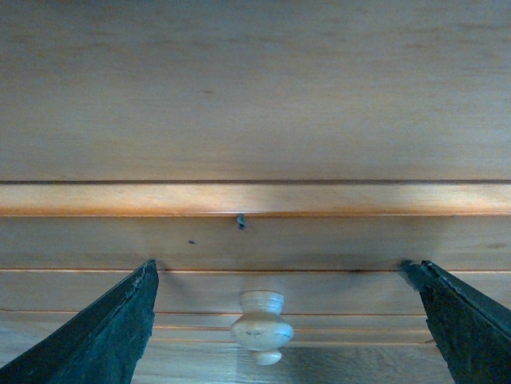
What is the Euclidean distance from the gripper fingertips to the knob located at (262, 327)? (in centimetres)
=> 2.7 cm
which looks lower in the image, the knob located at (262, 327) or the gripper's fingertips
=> the knob located at (262, 327)
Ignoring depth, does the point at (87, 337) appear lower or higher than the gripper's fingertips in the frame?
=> lower
